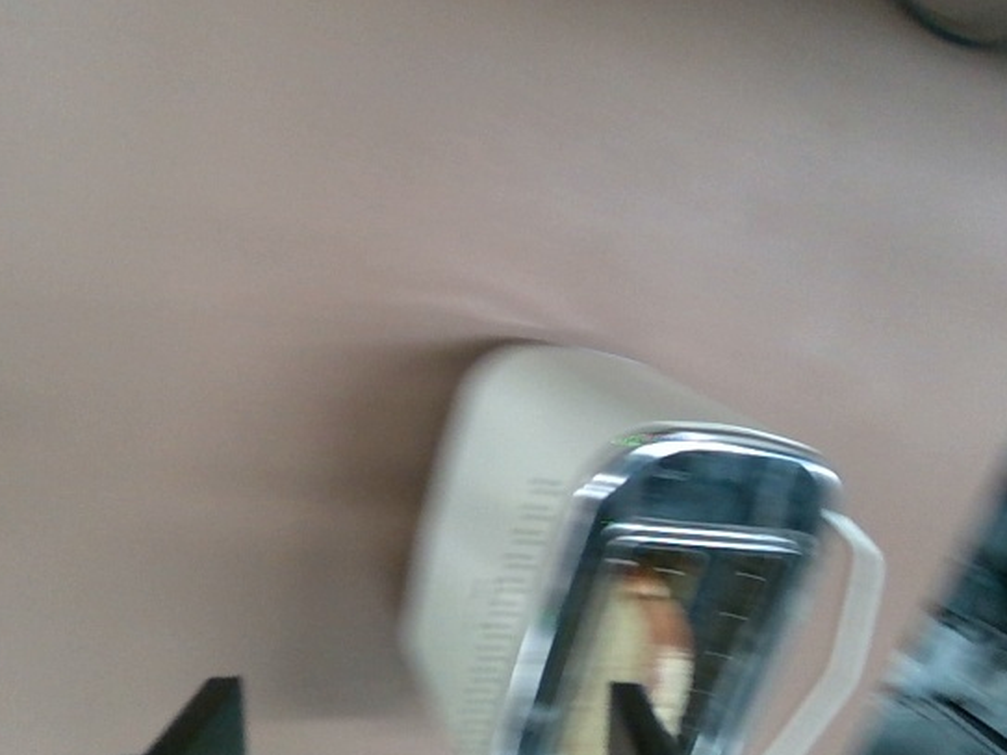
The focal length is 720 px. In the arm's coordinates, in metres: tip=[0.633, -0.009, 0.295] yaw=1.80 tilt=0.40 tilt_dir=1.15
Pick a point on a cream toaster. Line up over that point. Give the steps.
Cream toaster: at (522, 551)
Going straight down, the gripper lands at: (296, 381)
Error right in the picture ~ 0.089 m
Error up in the picture ~ -0.061 m
Picture right, in the arm's axes = (cos(yaw), sin(yaw)) = (cos(1.80), sin(1.80)) = (-0.227, 0.974)
Picture up, in the arm's axes = (-sin(yaw), cos(yaw)) = (-0.974, -0.227)
Move = error right * picture right + error up * picture up = 0.089 * (-0.227, 0.974) + (-0.061) * (-0.974, -0.227) = (0.039, 0.101) m
Goal = tip + move = (0.633, -0.009) + (0.039, 0.101) = (0.672, 0.092) m
Distance to move = sqrt(0.039**2 + 0.101**2) = 0.108 m
Already lined up (within 0.02 m)? 0.108 >= 0.02, so no
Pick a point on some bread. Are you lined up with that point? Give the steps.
Bread: at (650, 648)
Going straight down, the gripper lands at: (296, 381)
Error right in the picture ~ 0.129 m
Error up in the picture ~ -0.089 m
Picture right, in the arm's axes = (cos(yaw), sin(yaw)) = (cos(1.80), sin(1.80)) = (-0.227, 0.974)
Picture up, in the arm's axes = (-sin(yaw), cos(yaw)) = (-0.974, -0.227)
Move = error right * picture right + error up * picture up = 0.129 * (-0.227, 0.974) + (-0.089) * (-0.974, -0.227) = (0.057, 0.146) m
Goal = tip + move = (0.633, -0.009) + (0.057, 0.146) = (0.690, 0.137) m
Distance to move = sqrt(0.057**2 + 0.146**2) = 0.157 m
Lined up (within 0.02 m)? 0.157 >= 0.02, so no
